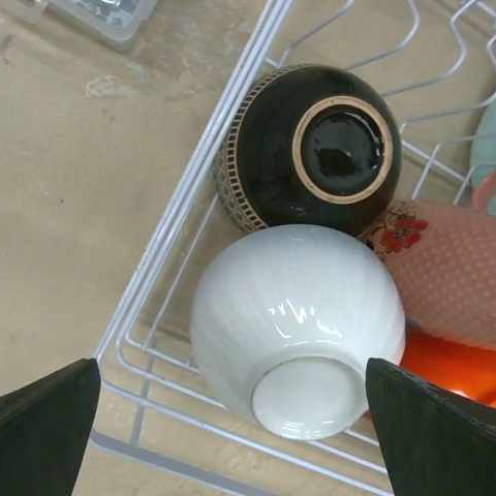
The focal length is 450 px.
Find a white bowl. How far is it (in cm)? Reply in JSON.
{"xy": [299, 314], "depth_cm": 20.2}
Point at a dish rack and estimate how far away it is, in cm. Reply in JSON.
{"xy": [144, 351], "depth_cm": 29.8}
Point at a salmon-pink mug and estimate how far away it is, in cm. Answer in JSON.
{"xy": [493, 278], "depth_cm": 20.8}
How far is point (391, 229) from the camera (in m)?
0.267
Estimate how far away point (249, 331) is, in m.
0.205
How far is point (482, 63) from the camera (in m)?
0.329
